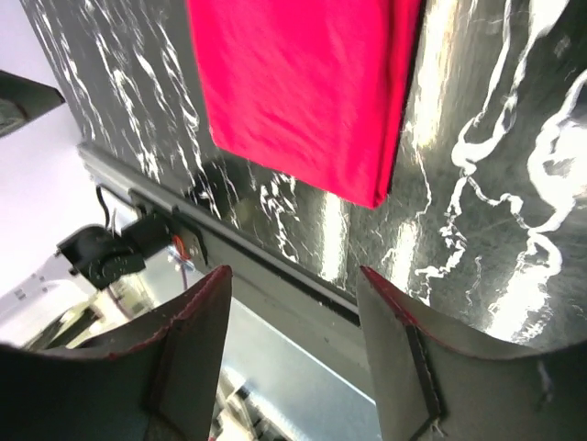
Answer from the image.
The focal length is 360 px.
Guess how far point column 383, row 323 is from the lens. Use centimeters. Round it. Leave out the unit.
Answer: 10
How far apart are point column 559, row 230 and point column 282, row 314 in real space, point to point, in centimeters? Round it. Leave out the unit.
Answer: 35
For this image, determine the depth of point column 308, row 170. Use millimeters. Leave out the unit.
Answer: 273
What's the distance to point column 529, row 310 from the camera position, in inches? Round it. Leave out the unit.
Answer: 9
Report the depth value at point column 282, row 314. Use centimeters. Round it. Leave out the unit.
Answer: 48
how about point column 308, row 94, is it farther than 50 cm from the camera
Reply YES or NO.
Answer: NO
